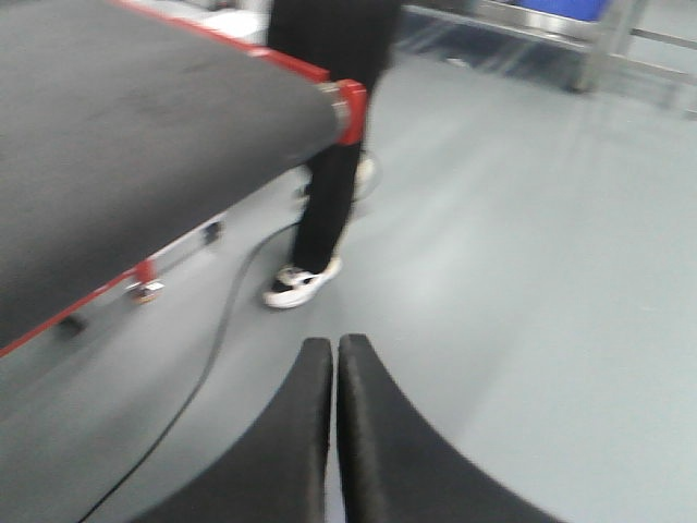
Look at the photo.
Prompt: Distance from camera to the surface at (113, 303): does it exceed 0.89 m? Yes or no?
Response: yes

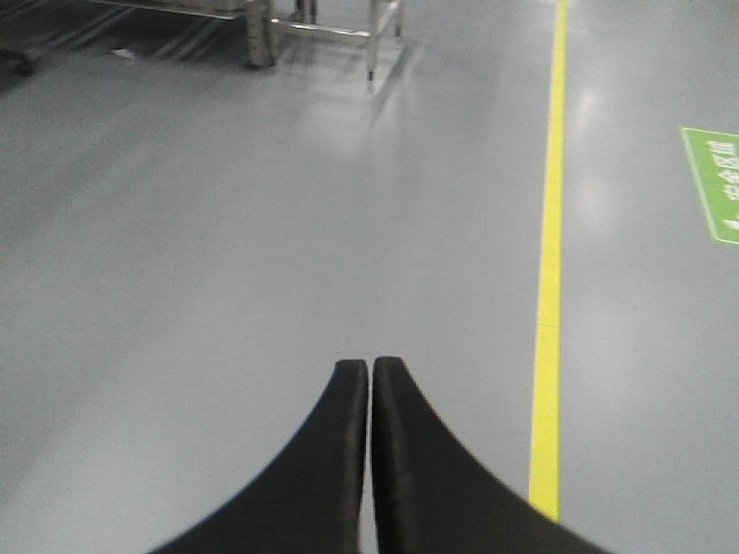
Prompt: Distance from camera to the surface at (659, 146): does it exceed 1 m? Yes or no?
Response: yes

